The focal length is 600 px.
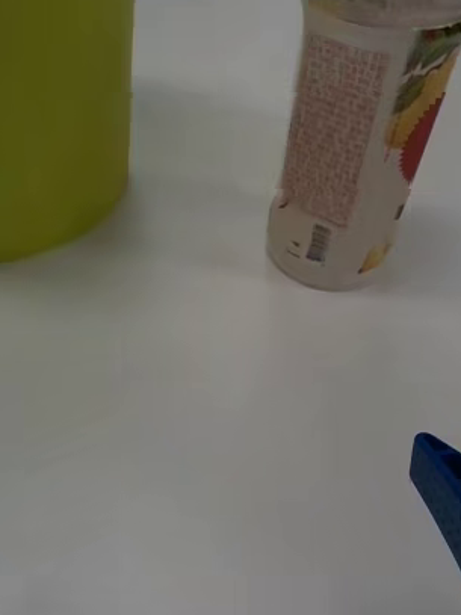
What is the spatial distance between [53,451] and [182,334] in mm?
84

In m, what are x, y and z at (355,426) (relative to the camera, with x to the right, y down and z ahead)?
(0.055, 0.053, 0.269)

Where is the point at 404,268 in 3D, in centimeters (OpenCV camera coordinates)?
(9.6, -2.2, 33.8)

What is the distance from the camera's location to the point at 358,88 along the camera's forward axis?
23.9 centimetres

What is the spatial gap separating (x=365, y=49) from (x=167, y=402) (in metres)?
0.168

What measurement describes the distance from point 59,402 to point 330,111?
17.3cm

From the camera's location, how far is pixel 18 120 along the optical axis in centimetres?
25.3

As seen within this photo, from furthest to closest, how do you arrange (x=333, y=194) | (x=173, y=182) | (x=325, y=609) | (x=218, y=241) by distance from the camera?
(x=173, y=182), (x=218, y=241), (x=333, y=194), (x=325, y=609)

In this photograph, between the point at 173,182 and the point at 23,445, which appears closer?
the point at 23,445

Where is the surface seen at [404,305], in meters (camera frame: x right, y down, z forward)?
(0.091, -0.001, 0.320)

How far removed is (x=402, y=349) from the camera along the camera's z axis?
0.300 meters

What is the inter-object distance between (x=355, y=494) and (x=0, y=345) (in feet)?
0.576

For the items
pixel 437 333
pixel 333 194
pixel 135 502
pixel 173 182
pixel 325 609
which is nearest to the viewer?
pixel 325 609

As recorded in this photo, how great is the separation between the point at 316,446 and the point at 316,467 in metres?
0.010

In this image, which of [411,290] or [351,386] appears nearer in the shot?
[351,386]

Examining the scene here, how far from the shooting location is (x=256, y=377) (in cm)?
28.2

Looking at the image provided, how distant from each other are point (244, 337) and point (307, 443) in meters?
0.063

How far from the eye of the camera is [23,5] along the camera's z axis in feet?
0.709

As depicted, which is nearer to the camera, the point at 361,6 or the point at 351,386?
the point at 361,6

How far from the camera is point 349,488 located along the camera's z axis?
0.249 m

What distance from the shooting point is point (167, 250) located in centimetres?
33.4

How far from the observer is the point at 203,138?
1.333 feet

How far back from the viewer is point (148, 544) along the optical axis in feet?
0.740
